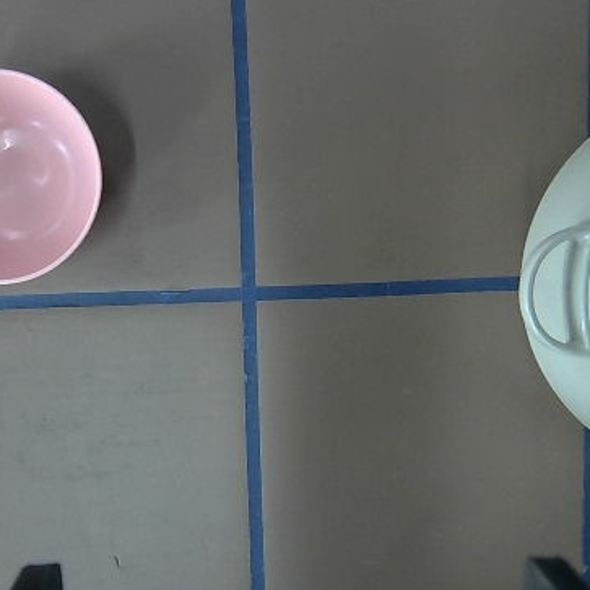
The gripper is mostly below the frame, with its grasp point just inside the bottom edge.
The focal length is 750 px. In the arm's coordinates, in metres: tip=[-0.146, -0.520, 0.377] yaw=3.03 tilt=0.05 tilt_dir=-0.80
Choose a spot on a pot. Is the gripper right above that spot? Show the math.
Pot: pixel (572, 308)
Going straight down, the gripper lands at: (265, 348)
Gap right in the picture: about 0.168 m
Gap up in the picture: about 0.036 m
Picture right, in the arm's axes = (cos(yaw), sin(yaw)) = (cos(3.03), sin(3.03)) = (-0.994, 0.111)
Picture up, in the arm's axes = (-sin(yaw), cos(yaw)) = (-0.111, -0.994)
Move = gap right * picture right + gap up * picture up = 0.168 * (-0.994, 0.111) + 0.036 * (-0.111, -0.994) = (-0.171, -0.017) m
Goal = tip + move = (-0.146, -0.520) + (-0.171, -0.017) = (-0.317, -0.537) m
Length of the move = sqrt((-0.171)^2 + (-0.017)^2) = 0.172 m
Lined up (within 0.02 m)? 0.172 >= 0.02, so no
